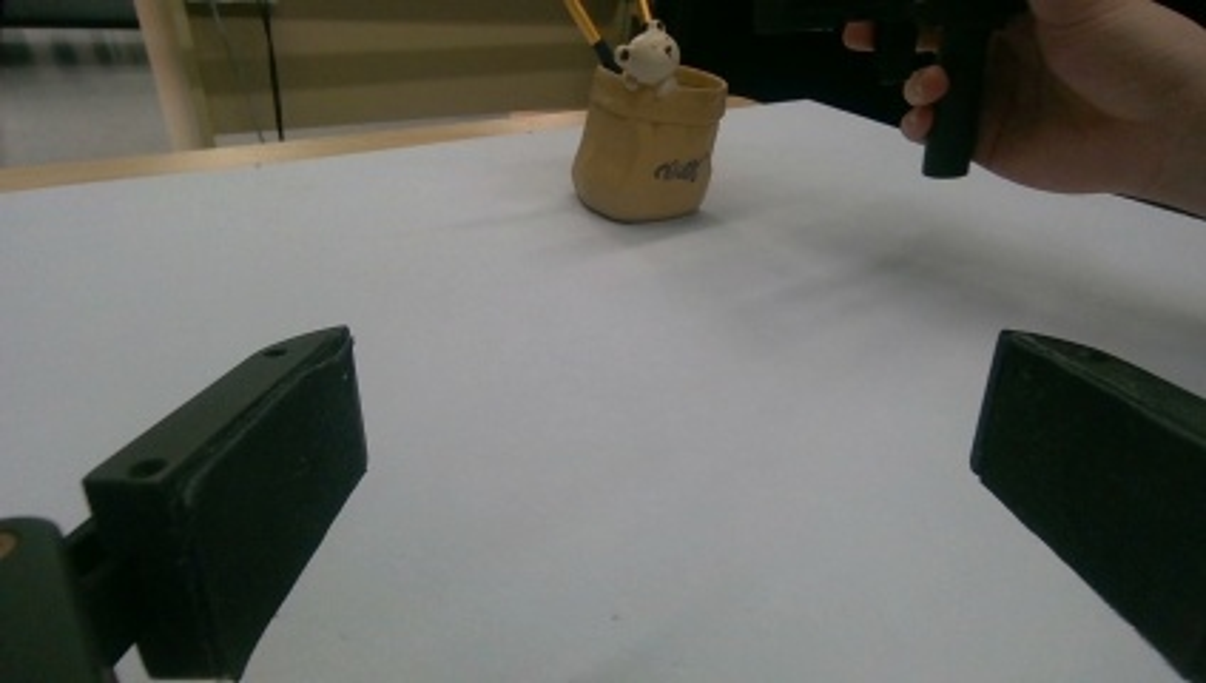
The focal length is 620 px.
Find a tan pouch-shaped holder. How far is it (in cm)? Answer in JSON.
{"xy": [641, 163], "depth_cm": 34.1}
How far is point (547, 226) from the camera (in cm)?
34.9
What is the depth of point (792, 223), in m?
0.397
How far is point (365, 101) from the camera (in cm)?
154.9
